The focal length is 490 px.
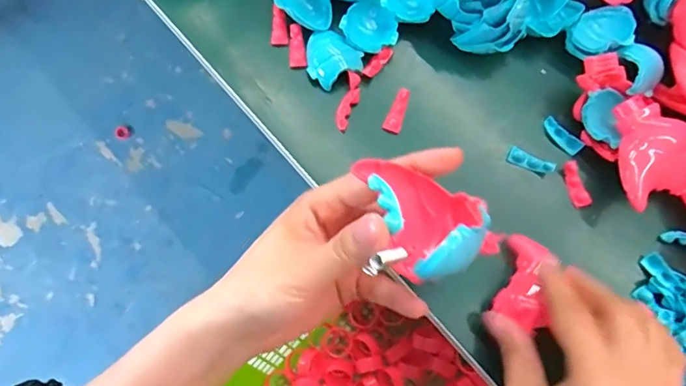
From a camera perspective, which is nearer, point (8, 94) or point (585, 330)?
point (585, 330)

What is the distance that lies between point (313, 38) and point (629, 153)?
0.218 metres

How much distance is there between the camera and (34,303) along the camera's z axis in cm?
103.3

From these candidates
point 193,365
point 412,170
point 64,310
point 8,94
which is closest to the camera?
point 412,170

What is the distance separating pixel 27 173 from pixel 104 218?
241 mm

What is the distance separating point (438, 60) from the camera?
362 mm

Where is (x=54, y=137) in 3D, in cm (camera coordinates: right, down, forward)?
(-67.2, -12.8, 114.3)

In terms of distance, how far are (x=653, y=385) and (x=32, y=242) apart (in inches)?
45.66

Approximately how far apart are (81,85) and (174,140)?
10.91 inches

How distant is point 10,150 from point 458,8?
1.168 meters

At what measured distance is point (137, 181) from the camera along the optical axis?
112.6cm

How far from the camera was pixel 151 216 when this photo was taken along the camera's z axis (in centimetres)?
110.0

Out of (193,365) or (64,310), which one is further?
(64,310)

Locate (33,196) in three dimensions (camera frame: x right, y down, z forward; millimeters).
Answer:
(-710, 8, 1124)

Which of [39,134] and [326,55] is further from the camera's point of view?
[39,134]

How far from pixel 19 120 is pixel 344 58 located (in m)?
1.116

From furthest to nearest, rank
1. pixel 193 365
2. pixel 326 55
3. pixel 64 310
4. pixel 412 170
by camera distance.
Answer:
pixel 64 310 > pixel 326 55 > pixel 193 365 > pixel 412 170

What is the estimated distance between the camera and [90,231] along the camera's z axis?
41.72 inches

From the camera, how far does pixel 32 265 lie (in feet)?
3.425

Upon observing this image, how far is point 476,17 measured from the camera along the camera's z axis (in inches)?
12.45

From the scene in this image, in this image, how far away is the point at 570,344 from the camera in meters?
0.242

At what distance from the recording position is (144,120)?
112.0 centimetres

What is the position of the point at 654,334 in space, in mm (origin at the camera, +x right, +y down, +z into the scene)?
(160, 72, 252)
